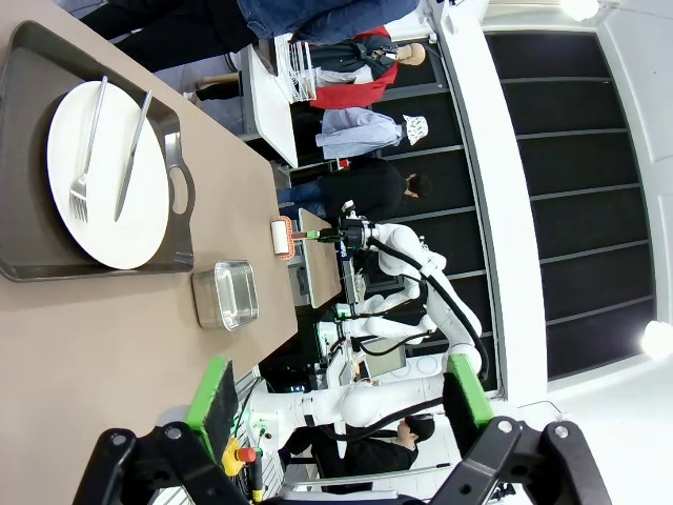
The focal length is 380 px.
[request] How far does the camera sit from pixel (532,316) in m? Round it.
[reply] 4.28 metres
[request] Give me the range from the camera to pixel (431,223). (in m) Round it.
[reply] 4.75 metres
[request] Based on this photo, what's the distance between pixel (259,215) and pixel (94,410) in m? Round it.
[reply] 0.79 metres
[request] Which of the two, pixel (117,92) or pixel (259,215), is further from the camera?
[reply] pixel (259,215)
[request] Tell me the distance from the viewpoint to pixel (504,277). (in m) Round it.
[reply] 4.36 metres
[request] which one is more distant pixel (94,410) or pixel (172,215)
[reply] pixel (172,215)
